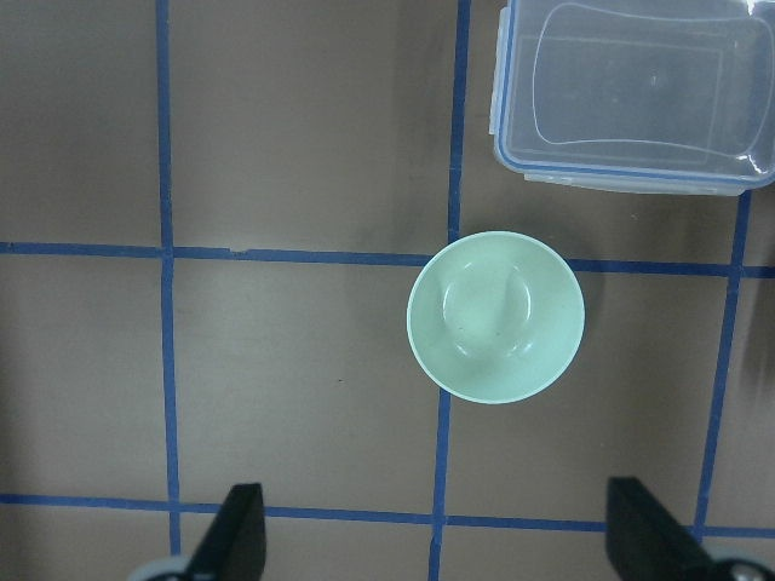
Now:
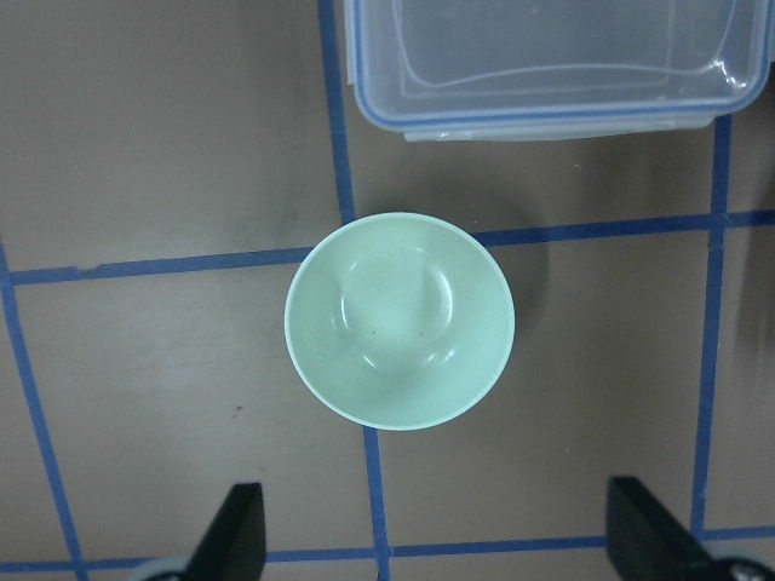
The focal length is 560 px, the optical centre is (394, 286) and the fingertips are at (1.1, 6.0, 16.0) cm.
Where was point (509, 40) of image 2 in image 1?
[607, 118]
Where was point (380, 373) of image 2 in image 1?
[469, 358]
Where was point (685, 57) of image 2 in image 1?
[725, 145]
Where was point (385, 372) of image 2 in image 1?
[472, 357]
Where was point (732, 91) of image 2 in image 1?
[757, 174]
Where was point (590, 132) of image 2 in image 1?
[655, 189]
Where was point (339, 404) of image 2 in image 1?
[438, 377]
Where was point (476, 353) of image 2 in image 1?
[547, 350]
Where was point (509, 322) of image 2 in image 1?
[578, 328]
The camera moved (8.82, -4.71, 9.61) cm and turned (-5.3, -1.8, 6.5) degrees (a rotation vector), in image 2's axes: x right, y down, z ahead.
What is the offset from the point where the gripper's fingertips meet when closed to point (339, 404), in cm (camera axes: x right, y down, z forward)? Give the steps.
Match in image 1: (438, 377)
Lens distortion: small
Corrected for the turn = (438, 377) rotated by (5.3, 1.8, -6.5) degrees = (462, 318)
Parallax in x = 462 − 339 = 123 px
Pixels from centre = 462 − 394 = 68 px
Depth = (focal length × move right − pixels from centre × move ahead) / parallax = (560 × 8.82 − 68 × 9.61) / 123 = (4939.2 − 653.48) / 123 = 4285.72 / 123 = 34.8 cm
Right of the camera = (x − centre x) × depth / focal length = (339 − 394) × 34.8 / 560 = -3.4 cm
Down from the camera = (y − centre y) × depth / focal length = (404 − 286) × 34.8 / 560 = 7.3 cm
From the fingertips = (right, down, depth) − fingertips = (-3.4, 7.3, 34.8) − (1.1, 6.0, 16.0) = (-4.5, 1.3, 18.8) cm
If I closed now, would that point be between the fingertips? no
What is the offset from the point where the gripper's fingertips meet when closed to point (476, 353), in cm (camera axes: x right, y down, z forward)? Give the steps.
Match in image 1: (547, 350)
Lens distortion: small
Corrected for the turn = (547, 350) rotated by (5.3, 1.8, -6.5) degrees = (569, 280)
Parallax in x = 569 − 476 = 93 px
Pixels from centre = 569 − 394 = 175 px
Depth = (focal length × move right − pixels from centre × move ahead) / parallax = (560 × 8.82 − 175 × 9.61) / 93 = (4939.2 − 1681.75) / 93 = 3257.45 / 93 = 35.0 cm
Right of the camera = (x − centre x) × depth / focal length = (476 − 394) × 35.0 / 560 = 5.1 cm
Down from the camera = (y − centre y) × depth / focal length = (353 − 286) × 35.0 / 560 = 4.2 cm
From the fingertips = (right, down, depth) − fingertips = (5.1, 4.2, 35.0) − (1.1, 6.0, 16.0) = (4.0, -1.8, 19.0) cm
If I closed now, would that point be between the fingertips? no
